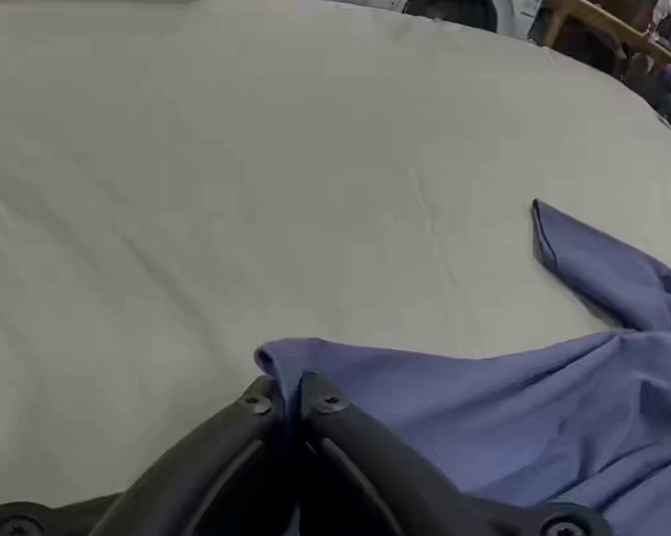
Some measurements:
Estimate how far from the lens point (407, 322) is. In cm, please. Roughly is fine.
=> 23cm.
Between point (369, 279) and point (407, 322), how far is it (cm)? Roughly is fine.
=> 4cm.
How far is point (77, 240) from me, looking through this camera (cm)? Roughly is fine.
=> 20cm.
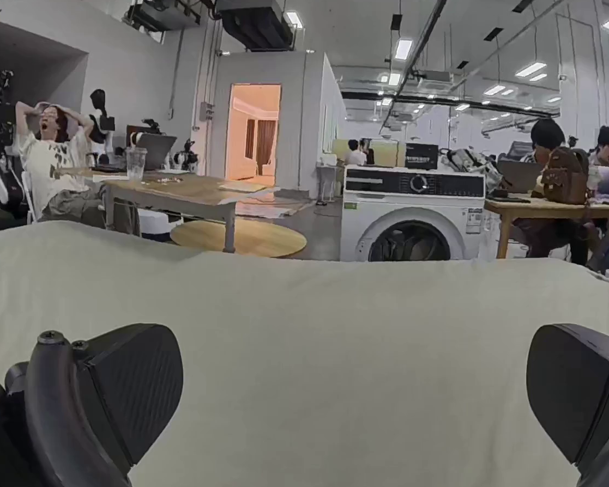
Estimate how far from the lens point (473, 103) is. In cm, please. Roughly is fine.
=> 644cm.
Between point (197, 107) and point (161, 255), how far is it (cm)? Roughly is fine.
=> 557cm.
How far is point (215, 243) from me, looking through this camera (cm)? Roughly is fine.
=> 158cm.
